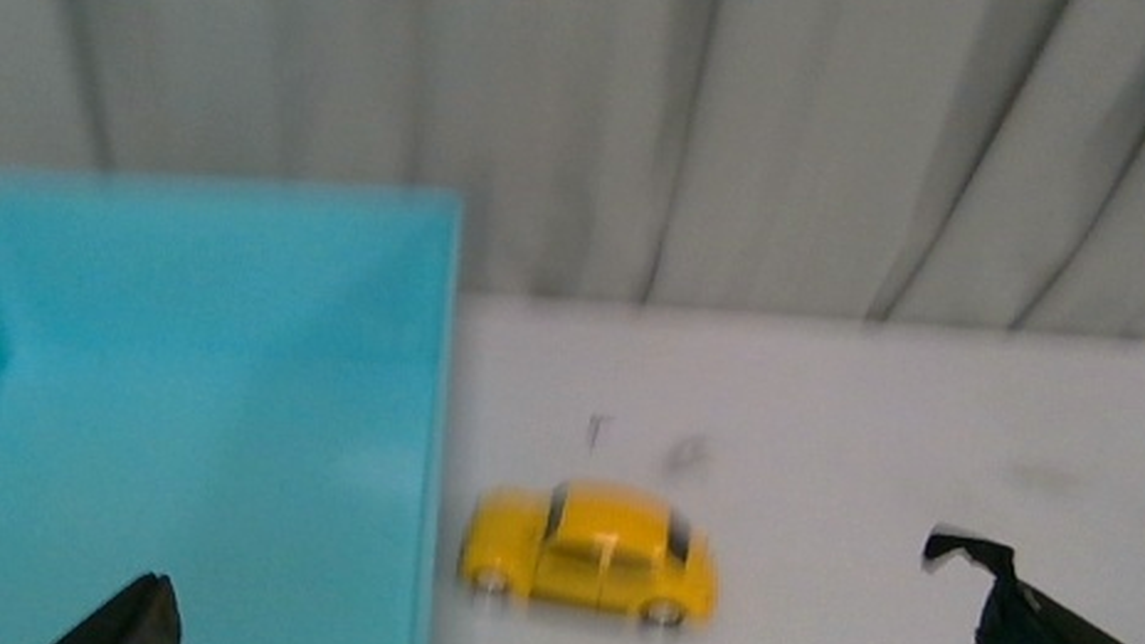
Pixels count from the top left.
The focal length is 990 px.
<question>longest dimension the toy near (600, 546)
(Unit: mm) No need to be exact. Answer in a sentence.</question>
<answer>I'd say 101 millimeters.</answer>
<question>need width of the toy near (600, 546)
(Unit: mm) No need to be exact. Answer in a sentence.</question>
<answer>It's about 49 millimeters across.</answer>
